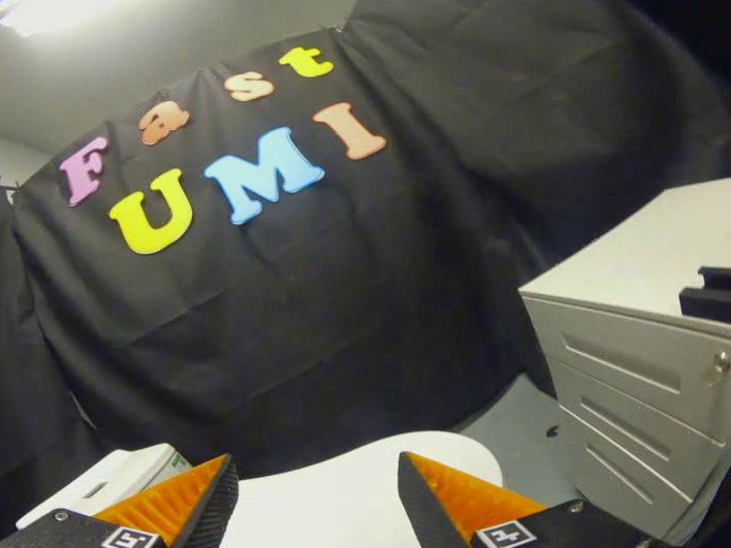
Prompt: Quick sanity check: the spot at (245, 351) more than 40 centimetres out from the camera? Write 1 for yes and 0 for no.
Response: 1

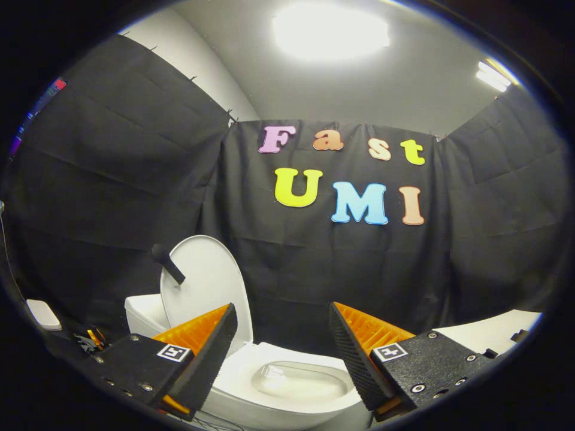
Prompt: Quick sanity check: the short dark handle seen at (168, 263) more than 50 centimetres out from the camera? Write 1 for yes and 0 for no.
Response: 0

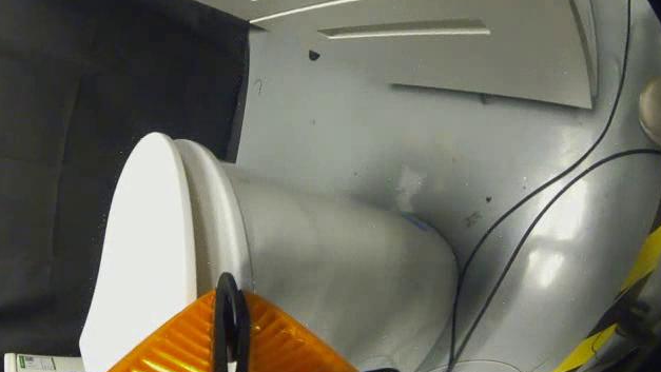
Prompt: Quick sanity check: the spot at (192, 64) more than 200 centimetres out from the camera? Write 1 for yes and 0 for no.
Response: 0

